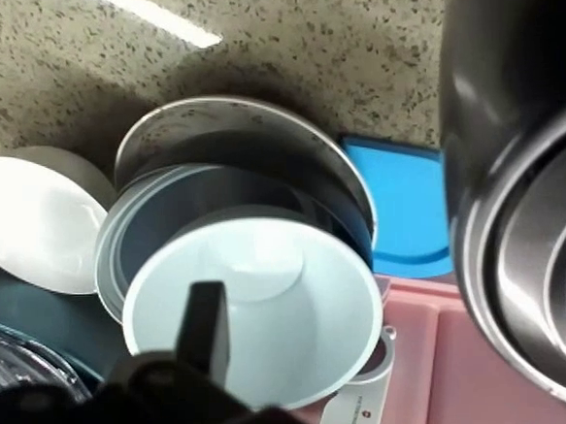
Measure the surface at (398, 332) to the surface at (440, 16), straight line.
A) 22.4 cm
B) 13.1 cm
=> A) 22.4 cm
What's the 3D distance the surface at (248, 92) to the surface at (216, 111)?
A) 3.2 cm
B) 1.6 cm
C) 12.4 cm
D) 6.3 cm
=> A) 3.2 cm
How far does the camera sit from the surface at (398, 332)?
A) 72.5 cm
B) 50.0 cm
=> B) 50.0 cm
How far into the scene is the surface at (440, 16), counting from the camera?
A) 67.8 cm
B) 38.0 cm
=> B) 38.0 cm
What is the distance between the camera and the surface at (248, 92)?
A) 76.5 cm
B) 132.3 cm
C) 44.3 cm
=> C) 44.3 cm
